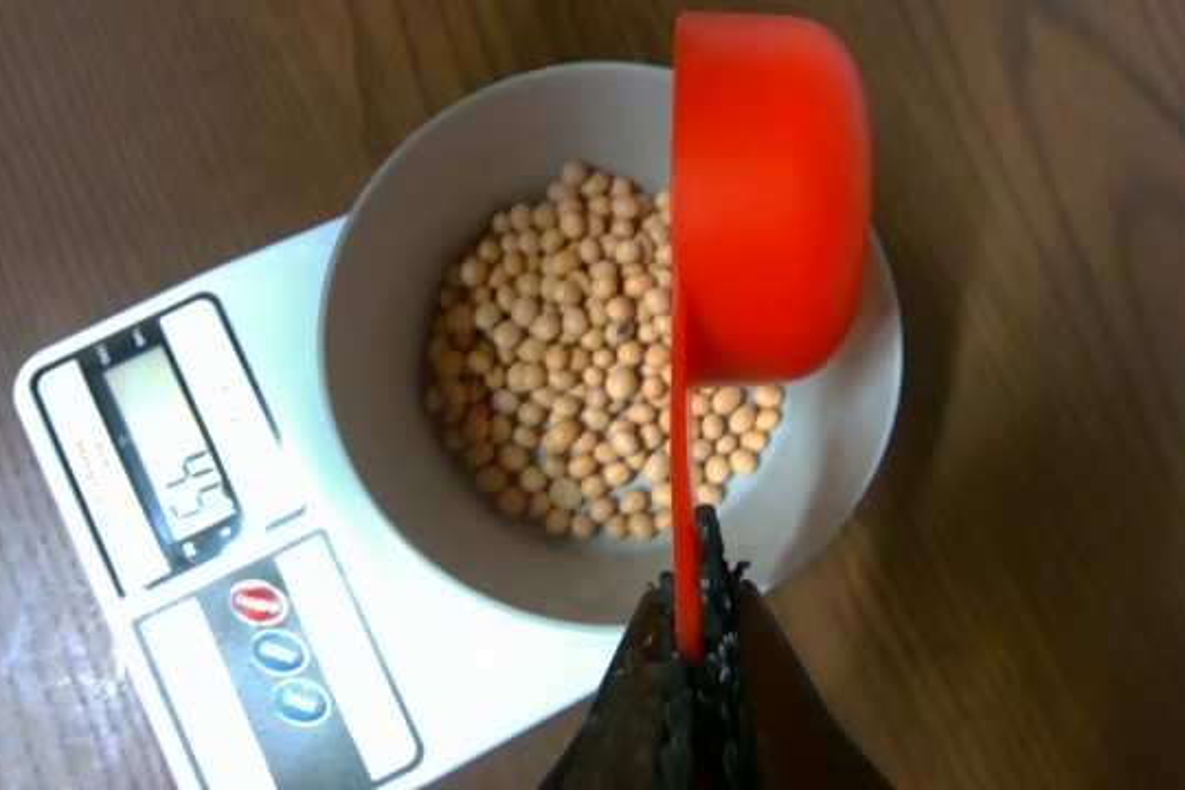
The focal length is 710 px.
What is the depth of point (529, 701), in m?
0.192
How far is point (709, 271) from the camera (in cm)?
10.0
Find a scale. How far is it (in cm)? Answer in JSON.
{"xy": [314, 681], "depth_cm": 18.8}
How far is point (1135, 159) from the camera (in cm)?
26.9
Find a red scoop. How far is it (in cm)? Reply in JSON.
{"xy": [771, 145], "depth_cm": 9.8}
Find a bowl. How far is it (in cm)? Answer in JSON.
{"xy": [587, 110], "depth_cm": 16.2}
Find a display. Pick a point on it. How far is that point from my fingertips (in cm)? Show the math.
Where the fingertips would meet: pixel (678, 652), depth ~ 9.5 cm
Display: pixel (143, 382), depth ~ 19.4 cm
Forward = object depth - fingertip depth = 19.4 - 9.5 = 9.9 cm
Right of the fingertips ~ -14.7 cm
Down from the fingertips ~ -3.7 cm
Straight-line distance = sqrt(forward**2 + right**2 + down**2) = sqrt(9.9**2 + (-14.7)**2 + (-3.7)**2) = 18.1 cm
